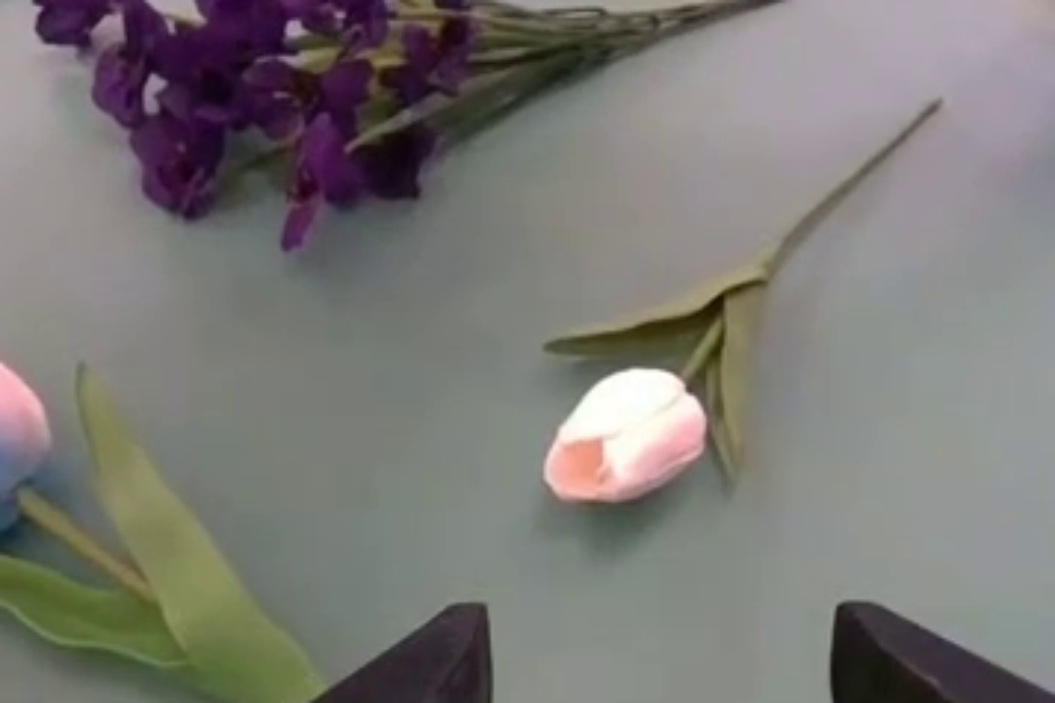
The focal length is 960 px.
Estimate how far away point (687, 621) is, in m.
0.234
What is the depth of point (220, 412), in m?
0.231
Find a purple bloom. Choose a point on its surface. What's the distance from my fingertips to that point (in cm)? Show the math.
Where the fingertips would meet: at (663, 652), depth ≈ 11.0 cm
Purple bloom: at (172, 146), depth ≈ 26.8 cm
Ahead = object depth - fingertip depth = 26.8 - 11.0 = 15.8 cm
Right of the fingertips ≈ -12.3 cm
Down from the fingertips ≈ -11.5 cm
Straight-line distance = sqrt(ahead^2 + right^2 + down^2) = sqrt(15.8^2 + (-12.3)^2 + (-11.5)^2) = 23.1 cm
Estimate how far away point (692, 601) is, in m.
0.238
